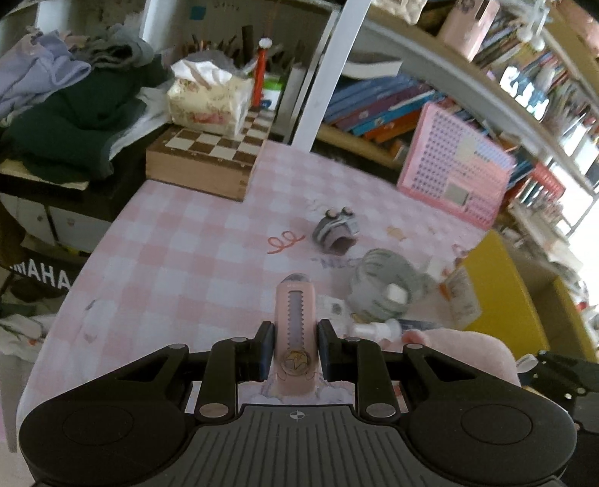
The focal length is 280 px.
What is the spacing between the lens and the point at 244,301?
270 millimetres

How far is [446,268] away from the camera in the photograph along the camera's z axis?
1.440ft

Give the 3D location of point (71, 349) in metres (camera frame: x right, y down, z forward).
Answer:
(-0.192, 0.086, 0.170)

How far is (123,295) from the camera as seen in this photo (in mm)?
226

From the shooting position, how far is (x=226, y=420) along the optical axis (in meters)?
0.05

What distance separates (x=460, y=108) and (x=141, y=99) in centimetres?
67.4

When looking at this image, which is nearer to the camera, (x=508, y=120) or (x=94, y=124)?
(x=94, y=124)

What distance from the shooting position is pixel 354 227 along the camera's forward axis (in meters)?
0.36

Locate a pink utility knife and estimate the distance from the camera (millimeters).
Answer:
[296,319], 132 millimeters

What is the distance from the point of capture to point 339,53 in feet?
1.41

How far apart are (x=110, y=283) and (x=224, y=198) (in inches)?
7.51

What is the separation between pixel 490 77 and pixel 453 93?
23.1 cm

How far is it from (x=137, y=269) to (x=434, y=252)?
17.75 inches

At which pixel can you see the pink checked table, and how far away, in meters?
[175,254], 0.281 meters

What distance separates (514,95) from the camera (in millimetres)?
454

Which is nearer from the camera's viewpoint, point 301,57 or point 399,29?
point 399,29

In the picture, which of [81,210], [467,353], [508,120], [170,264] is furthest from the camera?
[508,120]

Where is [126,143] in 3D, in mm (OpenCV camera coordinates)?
(-243, -144, 332)

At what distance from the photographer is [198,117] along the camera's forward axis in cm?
35.9
